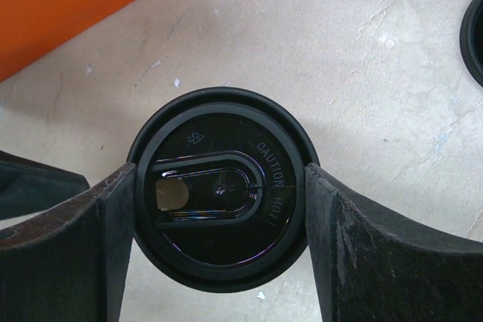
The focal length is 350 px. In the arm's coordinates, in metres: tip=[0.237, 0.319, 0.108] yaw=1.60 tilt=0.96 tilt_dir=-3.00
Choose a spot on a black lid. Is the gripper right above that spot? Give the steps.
Black lid: at (221, 153)
Where the gripper would land: (221, 170)
Error right in the picture ~ 0.001 m
Error up in the picture ~ 0.007 m
Picture right, in the arm's axes = (cos(yaw), sin(yaw)) = (cos(1.60), sin(1.60)) = (-0.029, 1.000)
Picture up, in the arm's axes = (-sin(yaw), cos(yaw)) = (-1.000, -0.029)
Move = error right * picture right + error up * picture up = 0.001 * (-0.029, 1.000) + 0.007 * (-1.000, -0.029) = (-0.007, 0.001) m
Goal = tip + move = (0.237, 0.319) + (-0.007, 0.001) = (0.230, 0.320) m
Distance to move = sqrt((-0.007)**2 + 0.001**2) = 0.007 m
Lined up (within 0.02 m)? 0.007 < 0.02, so yes
